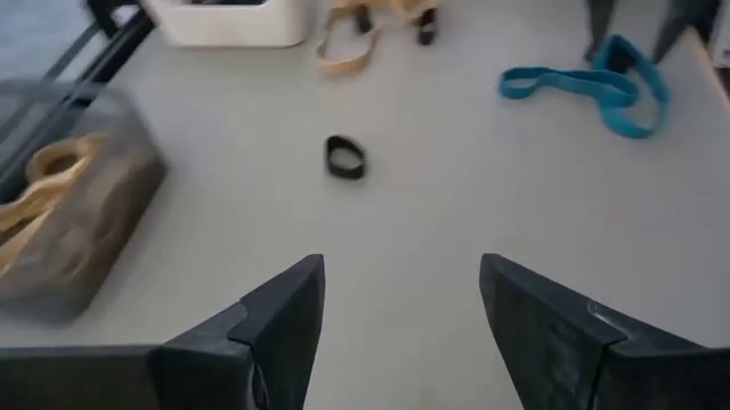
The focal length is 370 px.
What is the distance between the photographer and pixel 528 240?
319 millimetres

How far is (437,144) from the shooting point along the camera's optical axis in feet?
1.244

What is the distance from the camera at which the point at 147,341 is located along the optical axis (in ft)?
0.922

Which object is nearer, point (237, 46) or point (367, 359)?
point (367, 359)

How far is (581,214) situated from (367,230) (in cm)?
19.3

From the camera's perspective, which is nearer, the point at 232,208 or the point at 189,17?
the point at 232,208

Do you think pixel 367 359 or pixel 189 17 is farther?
pixel 189 17

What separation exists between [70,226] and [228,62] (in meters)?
0.273

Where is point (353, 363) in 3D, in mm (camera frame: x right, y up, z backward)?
(-11, -114, -270)

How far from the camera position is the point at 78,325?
0.945 ft

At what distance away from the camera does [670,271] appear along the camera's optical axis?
0.987 feet

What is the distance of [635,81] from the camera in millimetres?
422

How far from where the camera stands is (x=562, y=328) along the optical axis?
0.068 metres

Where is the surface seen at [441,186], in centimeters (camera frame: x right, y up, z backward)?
(7.0, 2.1, -35.1)

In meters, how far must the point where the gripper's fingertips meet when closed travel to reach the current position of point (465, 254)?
0.218

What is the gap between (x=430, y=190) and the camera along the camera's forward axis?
349mm

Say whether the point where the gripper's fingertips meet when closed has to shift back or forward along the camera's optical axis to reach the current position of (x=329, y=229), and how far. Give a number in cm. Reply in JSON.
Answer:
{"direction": "forward", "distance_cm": 22.0}

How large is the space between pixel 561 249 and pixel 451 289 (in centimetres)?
10.4

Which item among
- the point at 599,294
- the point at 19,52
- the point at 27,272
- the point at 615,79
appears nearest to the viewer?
the point at 27,272

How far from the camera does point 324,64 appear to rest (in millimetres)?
432

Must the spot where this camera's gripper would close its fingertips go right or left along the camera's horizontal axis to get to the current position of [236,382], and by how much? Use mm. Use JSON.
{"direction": "left", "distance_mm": 29}

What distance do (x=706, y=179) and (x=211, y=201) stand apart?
471mm

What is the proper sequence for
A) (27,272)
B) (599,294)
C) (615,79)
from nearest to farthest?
1. (27,272)
2. (599,294)
3. (615,79)

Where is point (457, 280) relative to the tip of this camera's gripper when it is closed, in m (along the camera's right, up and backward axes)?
(0.063, -0.040, -0.192)

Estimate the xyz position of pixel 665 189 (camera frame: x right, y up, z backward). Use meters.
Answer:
(0.279, 0.018, -0.343)

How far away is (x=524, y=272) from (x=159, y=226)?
0.334m

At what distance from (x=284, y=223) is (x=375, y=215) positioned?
83 millimetres
